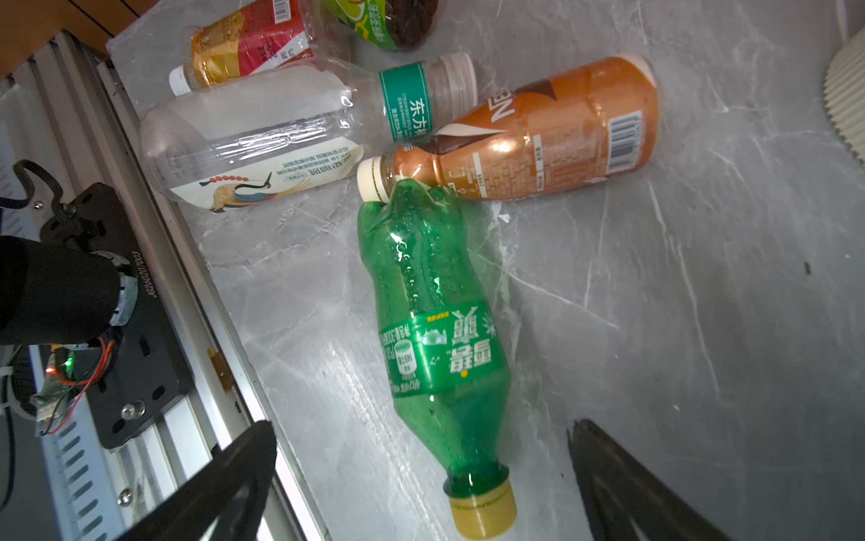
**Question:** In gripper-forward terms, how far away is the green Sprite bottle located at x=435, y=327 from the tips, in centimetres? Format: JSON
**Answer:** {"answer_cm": 4.8}

